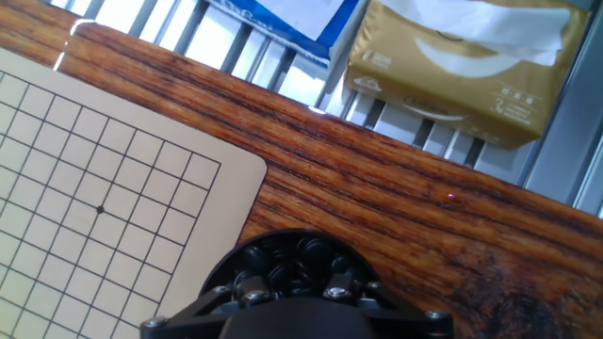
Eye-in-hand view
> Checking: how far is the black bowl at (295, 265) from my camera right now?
10.8 inches.
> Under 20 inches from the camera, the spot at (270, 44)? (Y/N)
Y.
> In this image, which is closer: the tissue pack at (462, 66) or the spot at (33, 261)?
The tissue pack at (462, 66).
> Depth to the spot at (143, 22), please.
13.4 inches.
